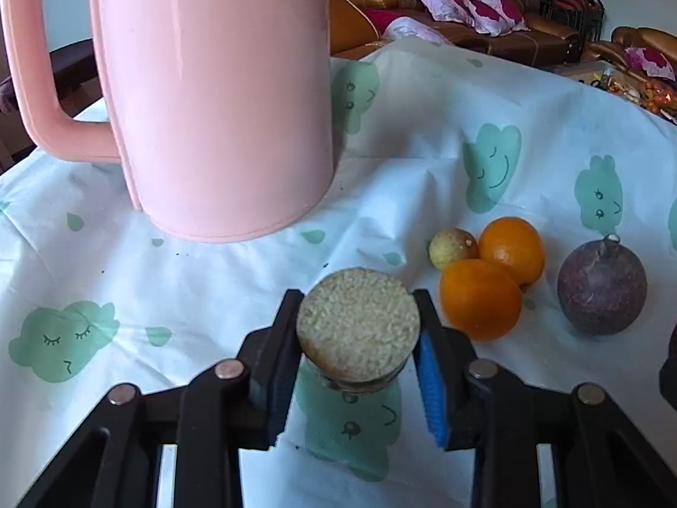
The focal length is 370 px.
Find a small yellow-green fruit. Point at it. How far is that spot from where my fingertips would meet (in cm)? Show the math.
Where the fingertips would meet: pixel (355, 303), depth ≈ 13.1 cm
Small yellow-green fruit: pixel (451, 246), depth ≈ 17.3 cm
Ahead = object depth - fingertip depth = 17.3 - 13.1 = 4.2 cm
Right of the fingertips ≈ 4.7 cm
Down from the fingertips ≈ -1.6 cm
Distance = sqrt(ahead^2 + right^2 + down^2) = sqrt(4.2^2 + 4.7^2 + (-1.6)^2) = 6.5 cm
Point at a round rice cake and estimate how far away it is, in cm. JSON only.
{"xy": [358, 321], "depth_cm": 9.7}
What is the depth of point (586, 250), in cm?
15.5
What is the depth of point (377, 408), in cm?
12.6
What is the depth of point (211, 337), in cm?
14.9
